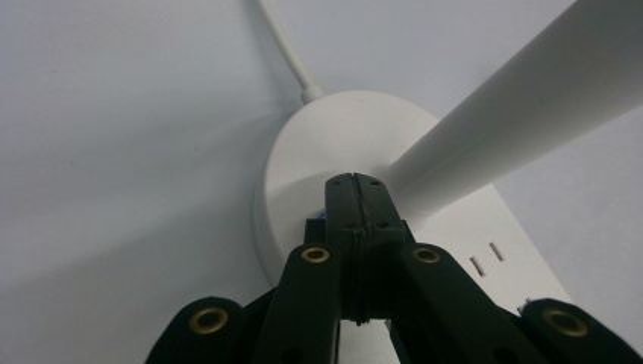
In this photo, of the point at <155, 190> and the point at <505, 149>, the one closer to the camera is the point at <505, 149>.
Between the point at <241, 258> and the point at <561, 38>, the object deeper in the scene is the point at <241, 258>.
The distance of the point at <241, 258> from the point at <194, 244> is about 18mm.
